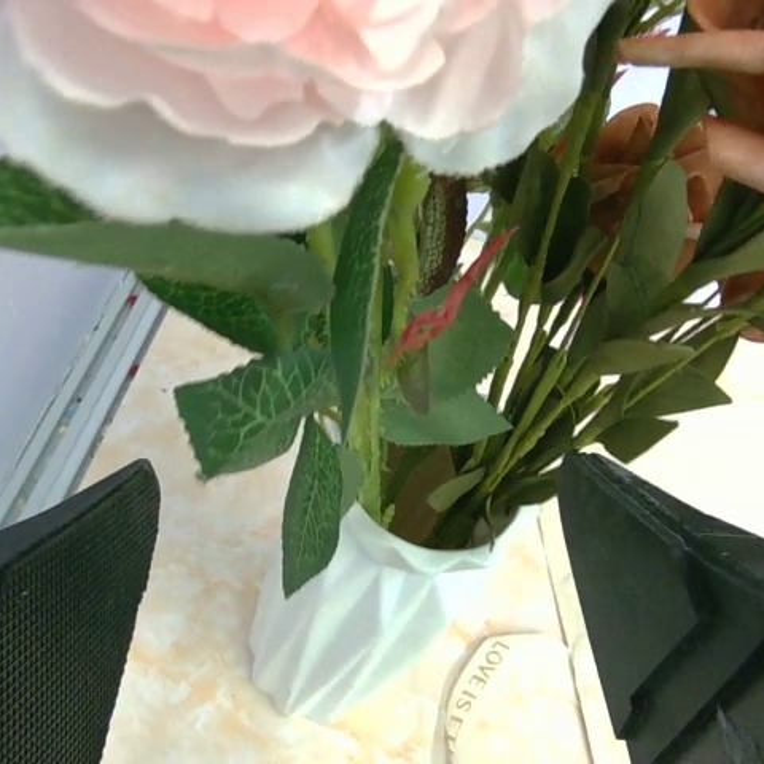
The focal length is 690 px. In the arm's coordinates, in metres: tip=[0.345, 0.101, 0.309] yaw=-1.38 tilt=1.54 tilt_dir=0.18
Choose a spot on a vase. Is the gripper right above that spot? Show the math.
Vase: pixel (339, 635)
Where the gripper would land: (264, 741)
Offset right in the image ~ 0.014 m
Offset up in the image ~ 0.004 m
Image right, in the arm's axes = (cos(yaw), sin(yaw)) = (cos(-1.38), sin(-1.38)) = (0.190, -0.982)
Image up, in the arm's axes = (-sin(yaw), cos(yaw)) = (0.982, 0.190)
Move = offset right * image right + offset up * image up = 0.014 * (0.190, -0.982) + 0.004 * (0.982, 0.190) = (0.007, -0.013) m
New position = tip + move = (0.345, 0.101) + (0.007, -0.013) = (0.352, 0.088) m
Distance to move = sqrt(0.007**2 + (-0.013)**2) = 0.015 m
Lined up (within 0.02 m)? 0.015 < 0.02, so yes
